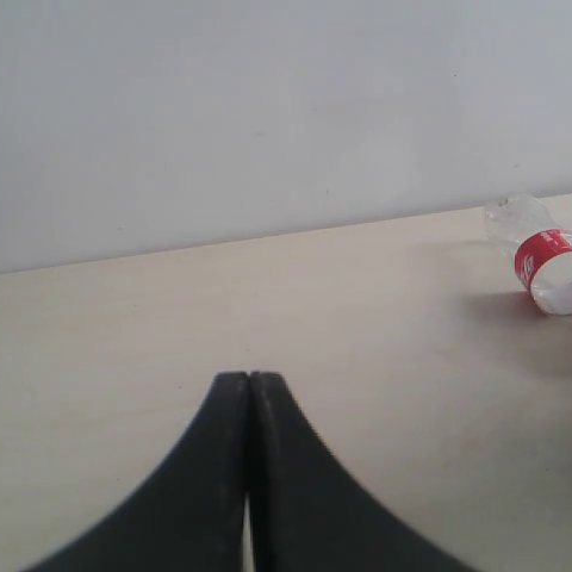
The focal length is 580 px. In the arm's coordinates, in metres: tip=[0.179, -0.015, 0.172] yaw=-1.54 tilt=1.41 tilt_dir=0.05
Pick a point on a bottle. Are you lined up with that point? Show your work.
Bottle: pixel (566, 279)
Where the gripper would land if lowered straight down: below the picture
Gap right in the picture ≈ 0.240 m
Gap up in the picture ≈ 0.322 m
Picture right, in the arm's axes = (cos(yaw), sin(yaw)) = (cos(-1.54), sin(-1.54)) = (0.031, -1.000)
Picture up, in the arm's axes = (-sin(yaw), cos(yaw)) = (1.000, 0.031)
Move = gap right · picture right + gap up · picture up = 0.240 · (0.031, -1.000) + 0.322 · (1.000, 0.031) = (0.329, -0.230) m
New position = tip + move = (0.179, -0.015) + (0.329, -0.230) = (0.508, -0.245) m
Distance to move = √(0.329² + (-0.230)²) = 0.401 m
Lined up (within 0.02 m)? 0.401 ≥ 0.02, so no
